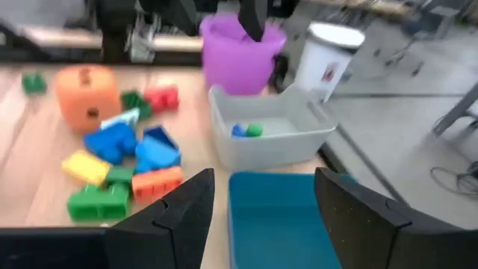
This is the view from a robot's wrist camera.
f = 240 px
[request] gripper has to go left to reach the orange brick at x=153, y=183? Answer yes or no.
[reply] yes
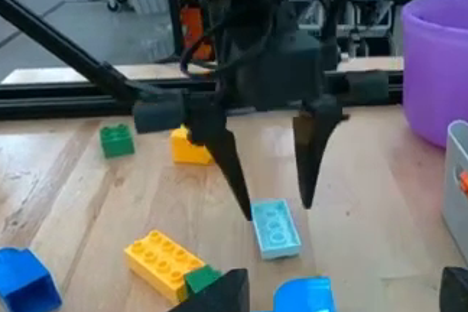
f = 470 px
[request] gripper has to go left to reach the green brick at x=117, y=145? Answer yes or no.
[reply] yes
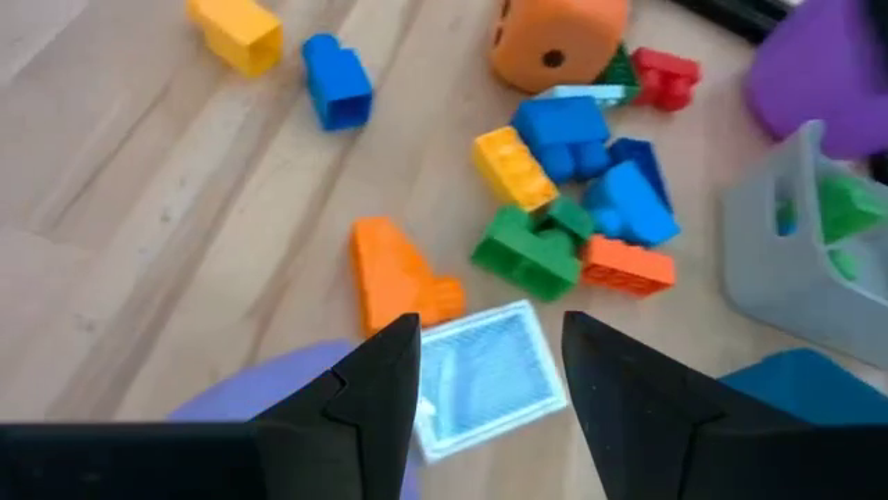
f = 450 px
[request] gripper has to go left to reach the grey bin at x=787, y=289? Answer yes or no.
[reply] no
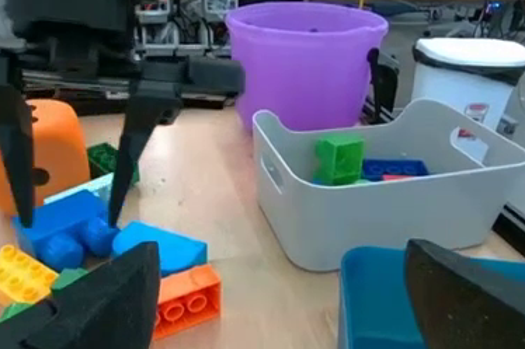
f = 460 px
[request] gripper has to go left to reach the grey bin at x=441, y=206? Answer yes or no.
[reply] no
